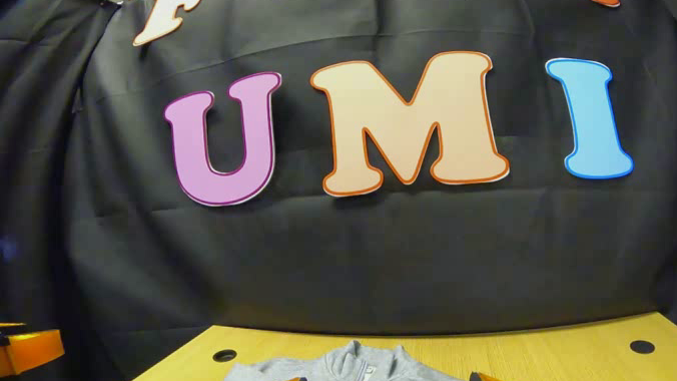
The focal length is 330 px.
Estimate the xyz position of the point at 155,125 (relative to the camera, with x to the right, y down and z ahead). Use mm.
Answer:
(-404, -180, 614)

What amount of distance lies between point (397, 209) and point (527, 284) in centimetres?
28.7

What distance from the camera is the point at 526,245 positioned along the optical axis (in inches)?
19.07

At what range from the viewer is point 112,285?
0.621 metres

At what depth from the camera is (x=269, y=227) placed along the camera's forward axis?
62.1 cm

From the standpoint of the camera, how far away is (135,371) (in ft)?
1.993

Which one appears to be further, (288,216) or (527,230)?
(288,216)

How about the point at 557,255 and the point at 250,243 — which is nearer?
the point at 557,255

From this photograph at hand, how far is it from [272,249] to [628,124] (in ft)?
2.570

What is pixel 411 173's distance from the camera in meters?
0.546

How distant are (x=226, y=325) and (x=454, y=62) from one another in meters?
0.789

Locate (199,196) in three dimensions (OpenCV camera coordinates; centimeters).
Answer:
(-28.8, 0.2, 62.5)

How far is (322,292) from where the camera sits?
0.590m

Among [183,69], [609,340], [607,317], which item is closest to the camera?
[609,340]

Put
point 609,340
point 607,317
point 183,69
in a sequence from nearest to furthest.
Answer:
point 609,340, point 607,317, point 183,69

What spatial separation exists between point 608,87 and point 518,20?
0.802ft

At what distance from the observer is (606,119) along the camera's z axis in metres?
0.452

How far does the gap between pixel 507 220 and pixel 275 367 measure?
483 mm

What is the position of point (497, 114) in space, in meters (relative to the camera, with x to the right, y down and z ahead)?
(0.274, -0.166, 0.512)

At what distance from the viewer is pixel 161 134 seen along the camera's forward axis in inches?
24.26

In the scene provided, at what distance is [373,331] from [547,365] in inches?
13.25

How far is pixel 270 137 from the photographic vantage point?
1.995ft

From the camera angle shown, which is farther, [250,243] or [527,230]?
[250,243]
